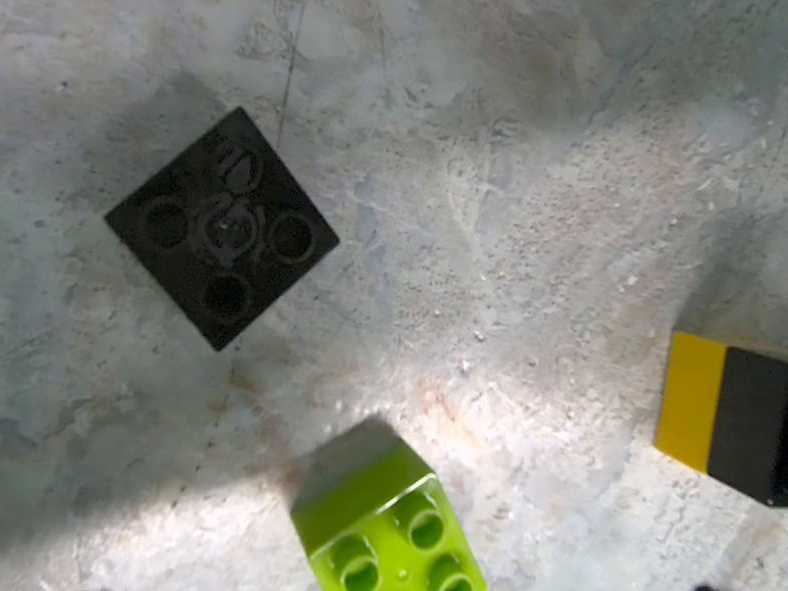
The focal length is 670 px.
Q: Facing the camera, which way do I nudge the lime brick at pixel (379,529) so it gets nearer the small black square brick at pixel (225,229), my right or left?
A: Right.
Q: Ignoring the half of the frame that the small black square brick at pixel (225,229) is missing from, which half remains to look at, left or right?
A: Left.
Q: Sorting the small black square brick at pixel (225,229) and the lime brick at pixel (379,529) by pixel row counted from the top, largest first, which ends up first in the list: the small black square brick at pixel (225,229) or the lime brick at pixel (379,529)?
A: The lime brick.
